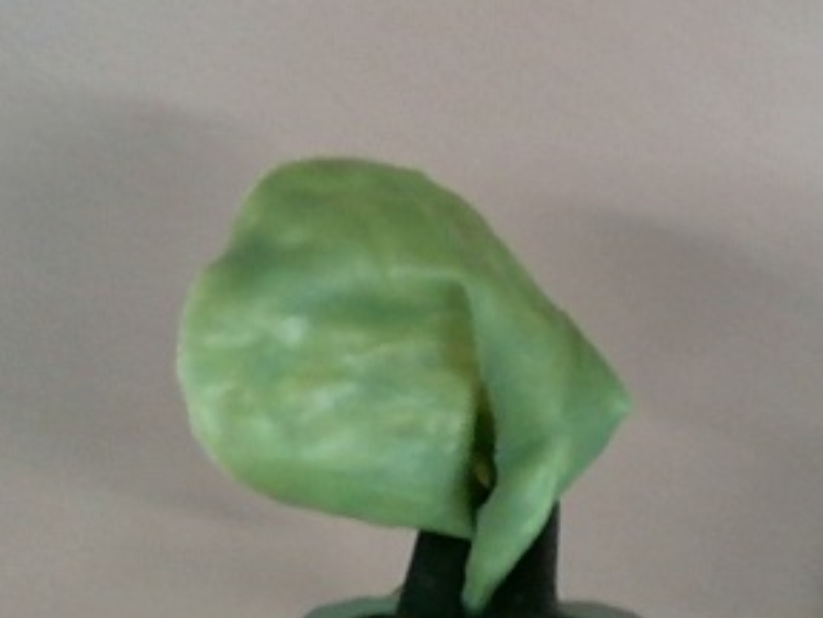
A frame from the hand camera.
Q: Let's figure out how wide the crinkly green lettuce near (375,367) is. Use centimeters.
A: about 4.9 centimeters
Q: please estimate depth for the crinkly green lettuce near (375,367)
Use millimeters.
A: about 124 millimeters
